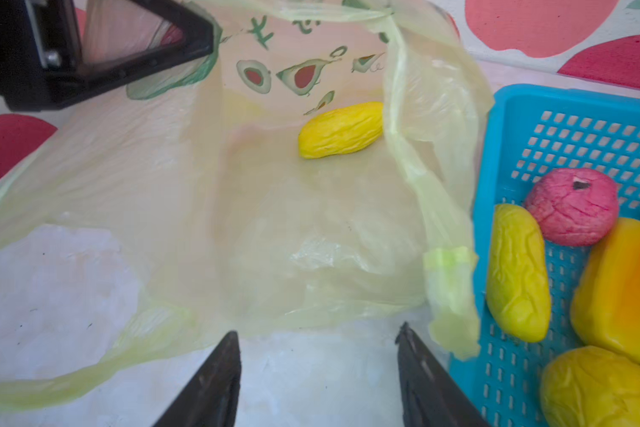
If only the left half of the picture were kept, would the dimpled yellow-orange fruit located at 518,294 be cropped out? yes
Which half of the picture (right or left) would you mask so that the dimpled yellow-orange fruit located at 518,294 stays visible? left
